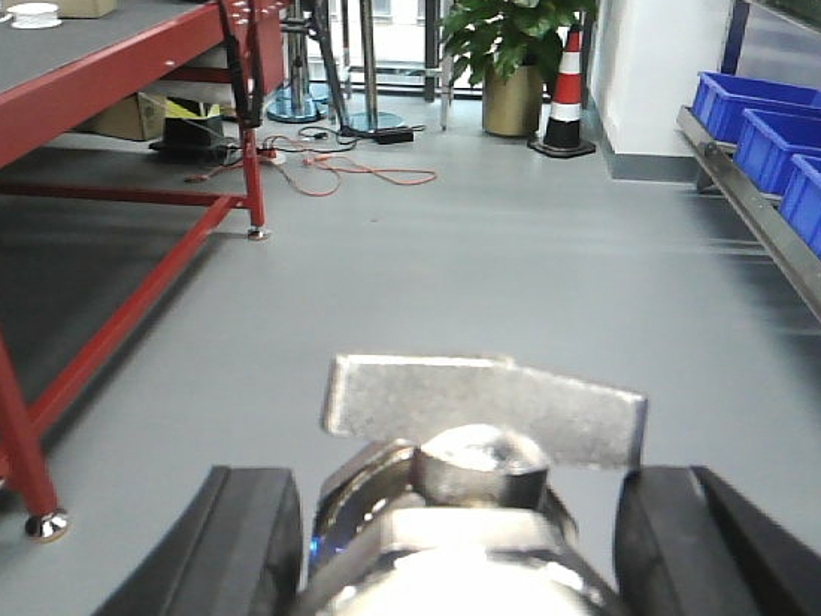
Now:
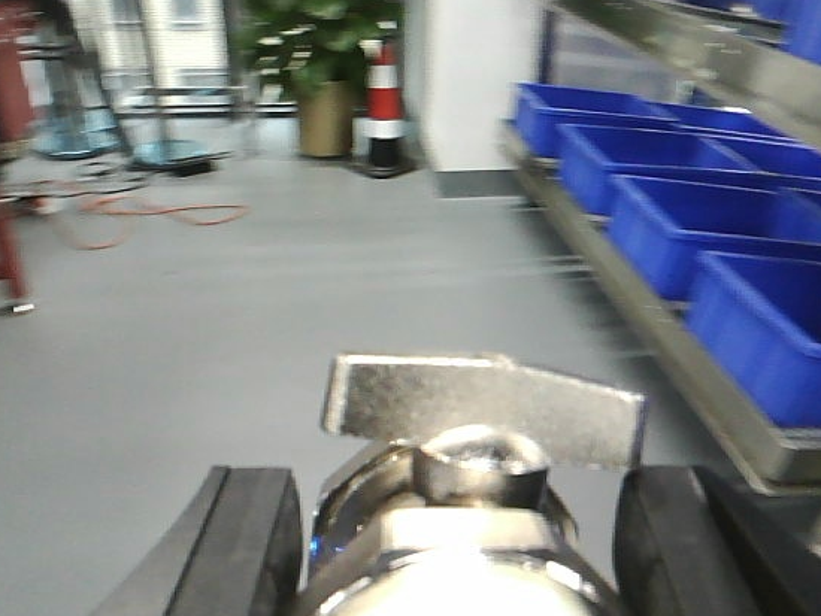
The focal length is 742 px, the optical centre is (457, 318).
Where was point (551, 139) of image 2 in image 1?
[729, 124]
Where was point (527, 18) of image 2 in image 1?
[718, 11]
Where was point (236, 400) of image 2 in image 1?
[420, 328]
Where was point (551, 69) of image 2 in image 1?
[737, 61]
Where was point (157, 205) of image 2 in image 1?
[363, 165]
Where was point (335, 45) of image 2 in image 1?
[532, 31]
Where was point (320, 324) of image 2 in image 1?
[494, 276]
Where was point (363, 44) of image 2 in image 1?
[559, 30]
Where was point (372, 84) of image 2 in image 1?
[561, 69]
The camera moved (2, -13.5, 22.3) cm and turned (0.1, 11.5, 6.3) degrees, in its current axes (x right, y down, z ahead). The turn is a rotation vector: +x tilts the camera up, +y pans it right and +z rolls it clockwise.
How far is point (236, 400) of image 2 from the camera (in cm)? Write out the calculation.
Match in image 1: (420, 328)
Lens distortion: small
Without the rotation = (420, 328) rotated by (-0.1, -11.5, -6.3) degrees = (269, 342)
Parallax in y = 342 - 400 = -58 px
Pixels from centre = 342 - 318 = 24 px
Depth = (focal length * move down - pixels from centre * move ahead) / parallax = (742 * (-13.5) - 24 * 22.3) / (-58) = (-10017 - 535.2) / (-58) = -10552.2 / (-58) = 181.9 cm
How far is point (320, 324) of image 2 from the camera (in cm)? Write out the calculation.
Match in image 1: (494, 276)
Lens distortion: small
Without the rotation = (494, 276) rotated by (-0.1, -11.5, -6.3) degrees = (340, 281)
Parallax in y = 281 - 324 = -43 px
Pixels from centre = 281 - 318 = -37 px
Depth = (focal length * move down - pixels from centre * move ahead) / parallax = (742 * (-13.5) - (-37) * 22.3) / (-43) = (-10017 - (-825.1)) / (-43) = -9191.9 / (-43) = 213.8 cm
